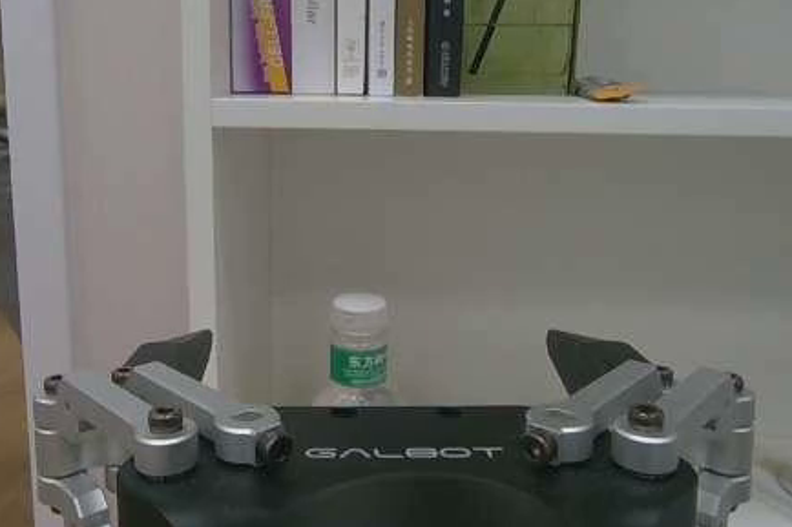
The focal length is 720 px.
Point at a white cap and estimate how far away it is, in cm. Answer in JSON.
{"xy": [360, 314], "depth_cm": 48.9}
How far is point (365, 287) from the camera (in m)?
0.710
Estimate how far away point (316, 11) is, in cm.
49.3
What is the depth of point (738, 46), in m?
0.658
